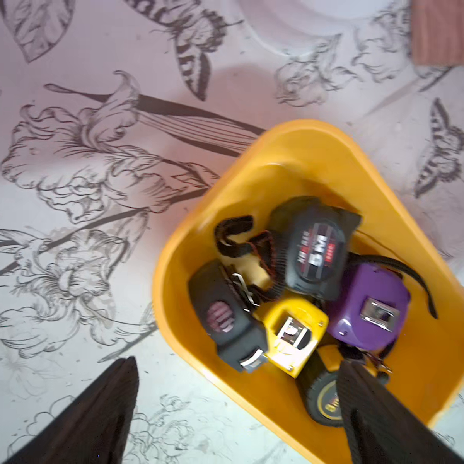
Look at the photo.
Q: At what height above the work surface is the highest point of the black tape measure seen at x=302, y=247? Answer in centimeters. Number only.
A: 4.5
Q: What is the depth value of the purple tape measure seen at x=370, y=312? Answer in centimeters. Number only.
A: 21.5
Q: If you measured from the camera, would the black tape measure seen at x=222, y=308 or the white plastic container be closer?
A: black tape measure
